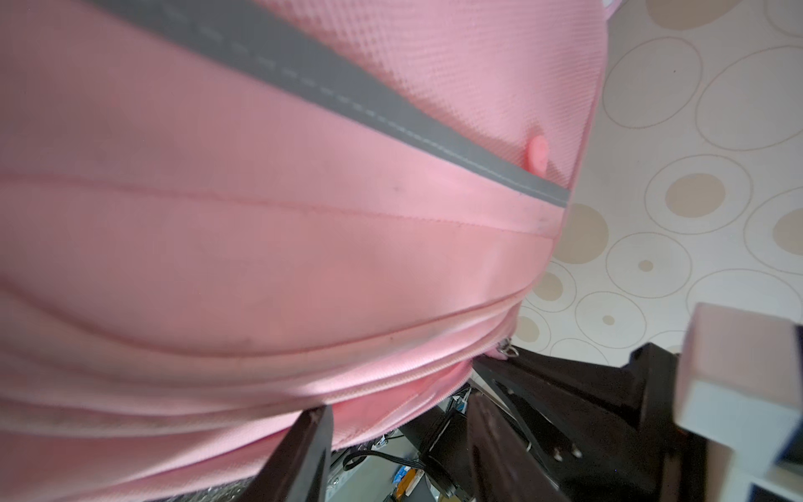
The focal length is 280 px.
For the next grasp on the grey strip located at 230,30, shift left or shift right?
left
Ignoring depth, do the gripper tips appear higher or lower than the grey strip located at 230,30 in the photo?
lower
